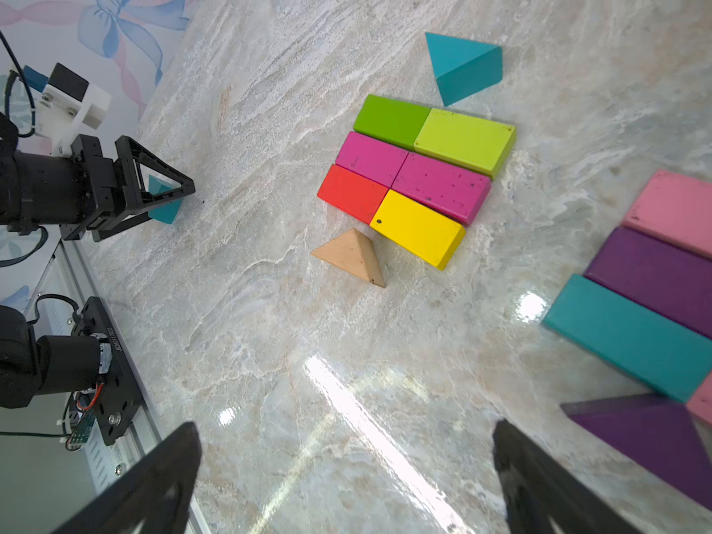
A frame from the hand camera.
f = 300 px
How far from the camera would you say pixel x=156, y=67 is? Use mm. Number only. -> 508
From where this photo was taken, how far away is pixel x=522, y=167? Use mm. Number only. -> 198
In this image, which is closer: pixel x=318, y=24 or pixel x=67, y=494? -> pixel x=318, y=24
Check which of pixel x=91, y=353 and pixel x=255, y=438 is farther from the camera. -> pixel x=91, y=353
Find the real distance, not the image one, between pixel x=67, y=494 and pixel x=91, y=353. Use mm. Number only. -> 177
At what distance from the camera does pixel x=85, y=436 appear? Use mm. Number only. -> 355
